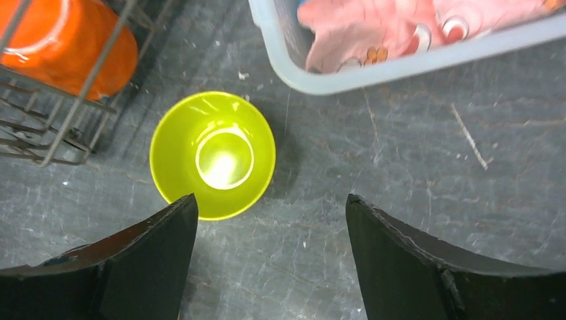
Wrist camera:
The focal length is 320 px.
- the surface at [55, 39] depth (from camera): 0.212 metres.
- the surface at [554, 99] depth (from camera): 0.303 metres.
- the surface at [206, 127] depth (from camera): 0.314 metres.
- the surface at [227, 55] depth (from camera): 0.336 metres.
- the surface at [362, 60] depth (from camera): 0.301 metres.
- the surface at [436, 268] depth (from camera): 0.068 metres.
